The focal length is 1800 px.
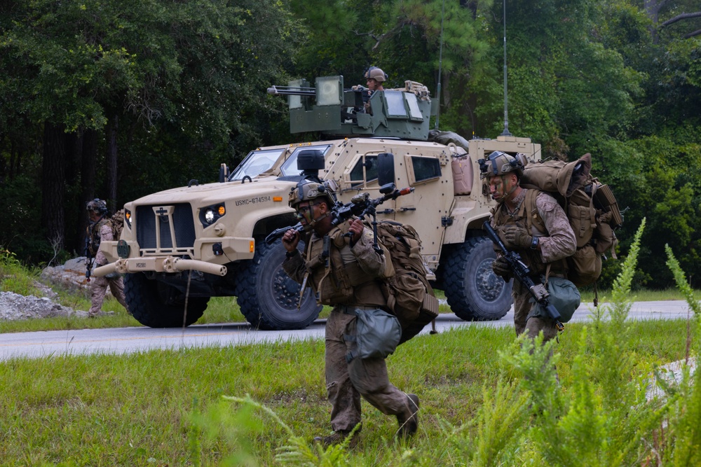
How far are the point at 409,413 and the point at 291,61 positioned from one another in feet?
120

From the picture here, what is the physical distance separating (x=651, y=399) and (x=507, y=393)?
1.21 feet

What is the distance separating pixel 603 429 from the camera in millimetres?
3566

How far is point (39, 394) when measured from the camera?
11648 millimetres

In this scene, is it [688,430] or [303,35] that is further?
[303,35]

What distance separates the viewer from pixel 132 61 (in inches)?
1309

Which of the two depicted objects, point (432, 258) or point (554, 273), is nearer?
point (554, 273)

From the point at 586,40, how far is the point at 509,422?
44777 millimetres

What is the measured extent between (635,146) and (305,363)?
3870cm

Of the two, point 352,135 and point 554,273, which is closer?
point 554,273

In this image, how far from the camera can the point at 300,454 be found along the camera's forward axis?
3795 millimetres

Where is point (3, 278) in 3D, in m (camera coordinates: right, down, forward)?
(-5.77, 0.75, 29.84)

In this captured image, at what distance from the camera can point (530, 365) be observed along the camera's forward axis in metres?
3.56

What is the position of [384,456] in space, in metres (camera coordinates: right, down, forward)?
(0.18, 1.16, 9.32)

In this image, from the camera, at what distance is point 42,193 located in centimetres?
4112

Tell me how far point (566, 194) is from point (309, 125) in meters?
13.0

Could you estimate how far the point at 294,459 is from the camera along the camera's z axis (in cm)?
394

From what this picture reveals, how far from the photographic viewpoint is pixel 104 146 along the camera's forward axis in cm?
5012

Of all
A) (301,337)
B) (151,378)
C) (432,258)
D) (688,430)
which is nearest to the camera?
(688,430)

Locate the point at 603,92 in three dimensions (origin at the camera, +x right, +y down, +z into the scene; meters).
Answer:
(6.81, -3.82, 48.44)

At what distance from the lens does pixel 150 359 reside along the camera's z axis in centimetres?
1402

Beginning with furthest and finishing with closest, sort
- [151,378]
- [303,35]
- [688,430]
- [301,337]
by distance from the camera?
[303,35] → [301,337] → [151,378] → [688,430]

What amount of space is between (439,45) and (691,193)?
8805 millimetres
